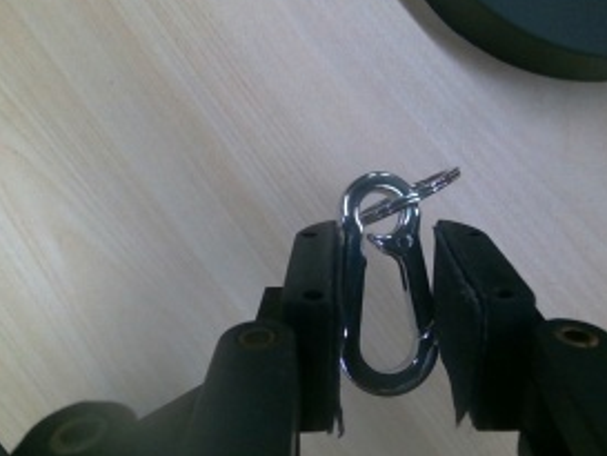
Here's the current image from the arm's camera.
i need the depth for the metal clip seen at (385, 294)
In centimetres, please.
17.3
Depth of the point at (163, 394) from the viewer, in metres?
0.187
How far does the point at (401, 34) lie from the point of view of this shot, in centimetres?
16.7
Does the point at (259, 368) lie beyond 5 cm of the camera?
Yes
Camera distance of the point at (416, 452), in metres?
0.176
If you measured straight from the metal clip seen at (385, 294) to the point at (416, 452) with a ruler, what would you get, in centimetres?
6.1
